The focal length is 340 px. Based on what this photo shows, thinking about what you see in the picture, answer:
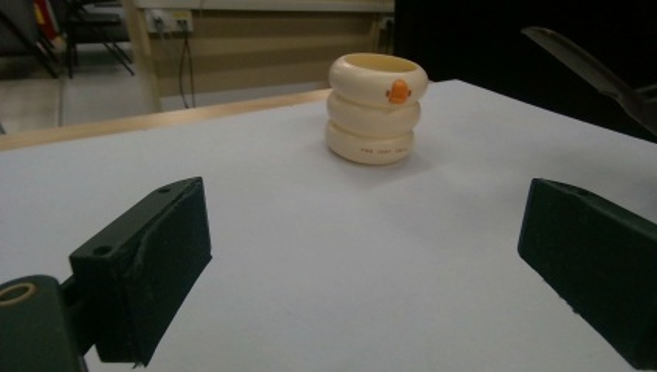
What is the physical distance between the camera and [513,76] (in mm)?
1268

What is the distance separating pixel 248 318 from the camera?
0.198 meters

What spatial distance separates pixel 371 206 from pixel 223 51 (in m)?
1.452

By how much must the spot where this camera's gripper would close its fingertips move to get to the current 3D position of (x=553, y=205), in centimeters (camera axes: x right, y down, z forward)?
(4.7, -0.2, -2.8)

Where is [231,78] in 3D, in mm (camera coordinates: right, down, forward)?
(-452, -508, 1592)

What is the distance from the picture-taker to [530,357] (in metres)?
0.190

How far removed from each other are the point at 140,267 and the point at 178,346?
0.472 ft

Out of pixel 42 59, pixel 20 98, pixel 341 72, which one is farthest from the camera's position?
pixel 42 59

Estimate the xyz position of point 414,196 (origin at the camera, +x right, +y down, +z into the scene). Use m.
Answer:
(0.084, 0.011, 0.322)

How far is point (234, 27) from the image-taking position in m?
1.483

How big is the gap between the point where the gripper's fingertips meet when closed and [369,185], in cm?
22.3

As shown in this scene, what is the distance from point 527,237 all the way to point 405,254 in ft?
0.539

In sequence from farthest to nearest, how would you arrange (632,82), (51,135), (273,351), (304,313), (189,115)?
(632,82)
(189,115)
(51,135)
(304,313)
(273,351)

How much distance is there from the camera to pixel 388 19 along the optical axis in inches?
72.38

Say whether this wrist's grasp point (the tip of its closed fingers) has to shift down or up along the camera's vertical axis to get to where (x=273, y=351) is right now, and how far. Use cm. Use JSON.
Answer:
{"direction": "down", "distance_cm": 8.4}

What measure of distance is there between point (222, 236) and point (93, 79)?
10.266 feet

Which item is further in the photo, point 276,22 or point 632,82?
point 276,22

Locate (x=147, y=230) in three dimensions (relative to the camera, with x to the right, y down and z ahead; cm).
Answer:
(-3.7, 0.9, 6.9)

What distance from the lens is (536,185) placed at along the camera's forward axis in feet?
0.296

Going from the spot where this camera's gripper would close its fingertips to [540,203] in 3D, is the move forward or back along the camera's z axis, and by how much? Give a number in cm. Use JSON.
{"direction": "back", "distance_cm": 2.4}

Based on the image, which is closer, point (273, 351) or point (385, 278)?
point (273, 351)

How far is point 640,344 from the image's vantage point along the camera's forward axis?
0.065 metres

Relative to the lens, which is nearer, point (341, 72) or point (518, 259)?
point (518, 259)

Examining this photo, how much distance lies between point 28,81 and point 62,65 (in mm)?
454

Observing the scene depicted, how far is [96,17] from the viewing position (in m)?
2.771

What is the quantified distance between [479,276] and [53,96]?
2973mm

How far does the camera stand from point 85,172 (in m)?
0.317
